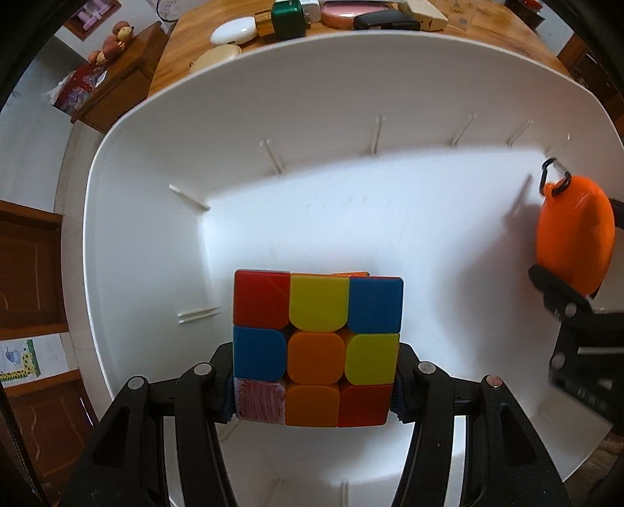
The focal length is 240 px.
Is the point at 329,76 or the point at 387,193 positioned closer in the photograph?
the point at 329,76

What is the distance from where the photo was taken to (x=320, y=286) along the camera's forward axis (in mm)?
74

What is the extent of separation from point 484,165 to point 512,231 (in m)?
0.047

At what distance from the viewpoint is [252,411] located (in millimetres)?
71

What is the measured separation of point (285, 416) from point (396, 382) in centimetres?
4.2

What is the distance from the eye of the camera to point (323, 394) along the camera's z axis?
0.234 feet

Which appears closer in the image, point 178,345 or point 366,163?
point 178,345

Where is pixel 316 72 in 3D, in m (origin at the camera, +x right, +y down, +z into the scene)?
(0.001, -0.071, 0.070)

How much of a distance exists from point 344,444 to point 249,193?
16.9 cm

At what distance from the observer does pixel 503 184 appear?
4.65 inches

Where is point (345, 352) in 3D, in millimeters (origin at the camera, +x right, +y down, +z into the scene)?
(10, 30, 73)

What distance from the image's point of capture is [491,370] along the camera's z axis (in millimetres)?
112

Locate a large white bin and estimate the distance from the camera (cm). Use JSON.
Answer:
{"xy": [312, 98], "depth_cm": 8.4}

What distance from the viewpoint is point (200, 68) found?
0.452 feet

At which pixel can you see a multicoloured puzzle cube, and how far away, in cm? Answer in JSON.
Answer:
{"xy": [316, 353], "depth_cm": 7.3}

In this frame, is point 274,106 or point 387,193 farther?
point 387,193

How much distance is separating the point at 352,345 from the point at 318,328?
13 millimetres

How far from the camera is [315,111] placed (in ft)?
0.302

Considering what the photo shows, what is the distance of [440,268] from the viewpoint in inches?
4.78
